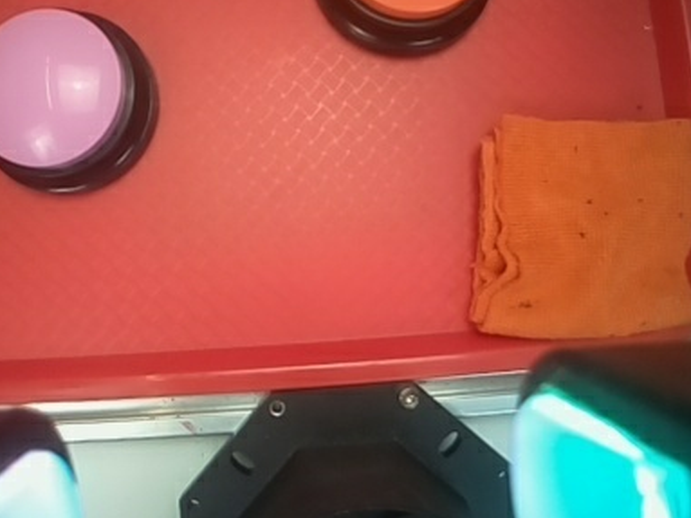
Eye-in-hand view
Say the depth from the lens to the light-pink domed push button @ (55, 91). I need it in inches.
9.5 in.
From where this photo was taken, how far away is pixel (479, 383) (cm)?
29.8 cm.
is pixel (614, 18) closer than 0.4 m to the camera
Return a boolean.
True
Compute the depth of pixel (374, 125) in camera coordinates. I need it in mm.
291 mm.
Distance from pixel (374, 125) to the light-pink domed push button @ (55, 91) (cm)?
14.7 cm.
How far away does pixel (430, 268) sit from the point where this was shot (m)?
0.293 m.
